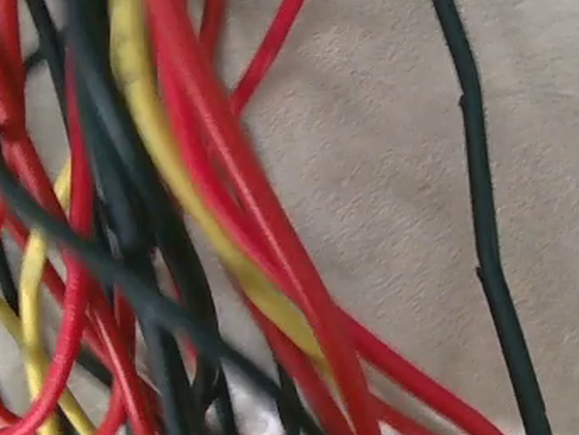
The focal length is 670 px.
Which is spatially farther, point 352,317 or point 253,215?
point 352,317

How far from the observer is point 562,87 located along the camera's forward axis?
0.325ft

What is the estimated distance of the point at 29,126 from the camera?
13.5cm

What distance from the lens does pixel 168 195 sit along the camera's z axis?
0.346ft

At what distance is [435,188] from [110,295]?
0.196ft

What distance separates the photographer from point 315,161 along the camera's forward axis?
0.378 feet

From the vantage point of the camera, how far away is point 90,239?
111 millimetres

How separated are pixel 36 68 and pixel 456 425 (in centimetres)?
10.1

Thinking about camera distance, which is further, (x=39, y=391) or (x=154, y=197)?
(x=39, y=391)

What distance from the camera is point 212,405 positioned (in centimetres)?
12.4

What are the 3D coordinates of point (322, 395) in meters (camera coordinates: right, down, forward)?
(0.005, 0.027, 0.100)

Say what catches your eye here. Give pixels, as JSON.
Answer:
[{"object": "cables", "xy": [173, 202]}]

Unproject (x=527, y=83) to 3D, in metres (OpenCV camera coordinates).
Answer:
(0.037, -0.021, 0.101)

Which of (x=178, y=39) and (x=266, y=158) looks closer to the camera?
(x=178, y=39)

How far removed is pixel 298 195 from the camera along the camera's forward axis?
11.7cm

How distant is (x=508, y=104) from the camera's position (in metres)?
0.10

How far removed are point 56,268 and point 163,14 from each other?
0.216 ft

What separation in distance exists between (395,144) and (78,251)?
0.05 metres
